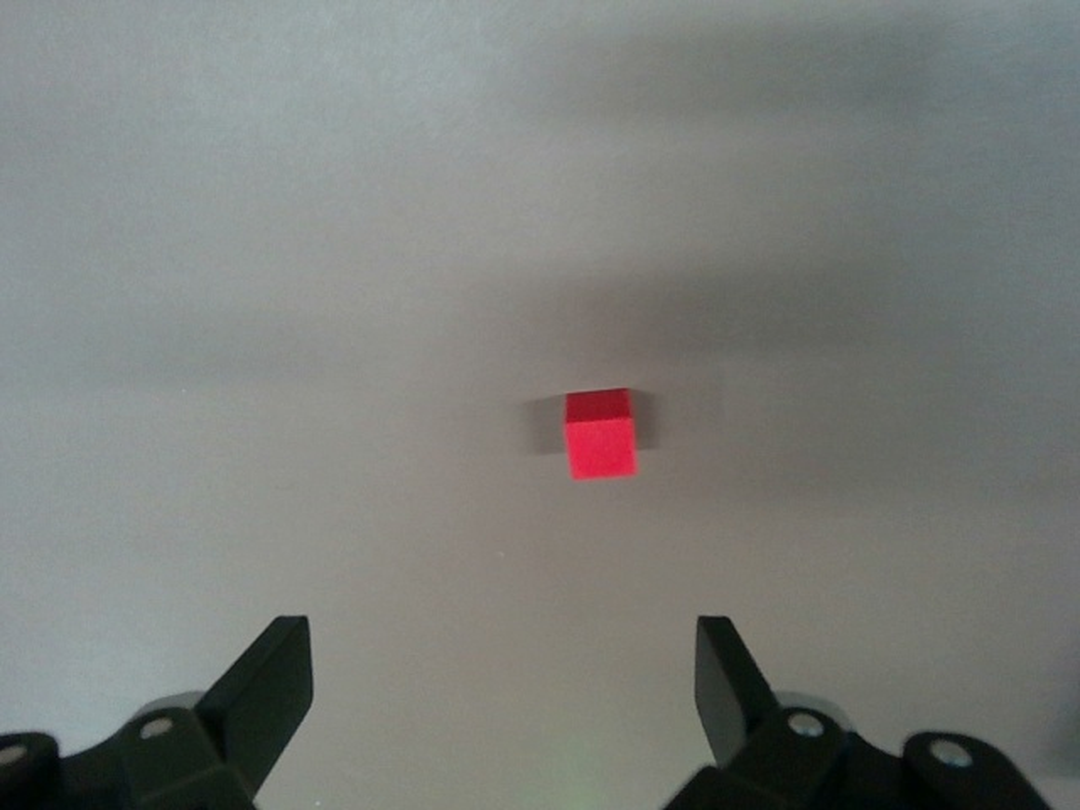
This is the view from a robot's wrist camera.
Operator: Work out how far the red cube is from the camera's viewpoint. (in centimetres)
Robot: Roughly 33.4 centimetres.
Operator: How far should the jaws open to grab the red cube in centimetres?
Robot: That'd be about 3.5 centimetres.
